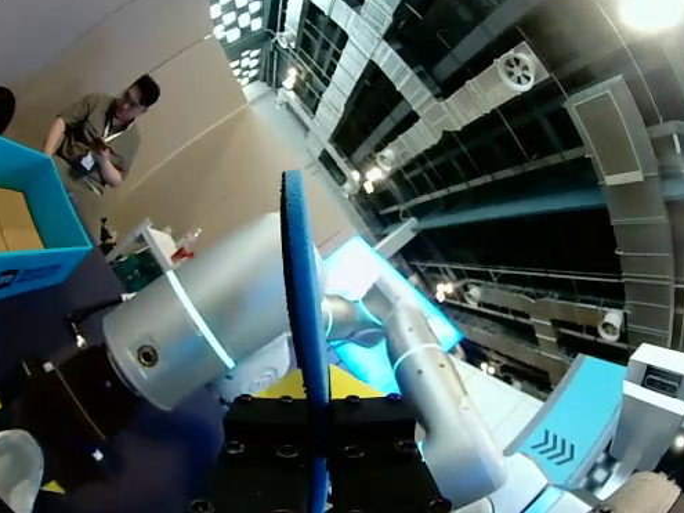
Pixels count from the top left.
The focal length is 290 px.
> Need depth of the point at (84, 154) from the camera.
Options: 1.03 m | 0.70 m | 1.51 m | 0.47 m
1.03 m
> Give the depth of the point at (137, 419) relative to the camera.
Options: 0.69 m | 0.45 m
0.45 m
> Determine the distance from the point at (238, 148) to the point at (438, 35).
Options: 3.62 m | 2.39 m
3.62 m
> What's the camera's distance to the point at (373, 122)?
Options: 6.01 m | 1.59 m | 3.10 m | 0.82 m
6.01 m
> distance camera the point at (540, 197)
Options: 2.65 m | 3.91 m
3.91 m
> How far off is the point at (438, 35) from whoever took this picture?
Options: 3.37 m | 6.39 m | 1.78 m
3.37 m
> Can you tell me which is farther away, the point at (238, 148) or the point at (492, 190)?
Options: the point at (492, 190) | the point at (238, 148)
the point at (492, 190)
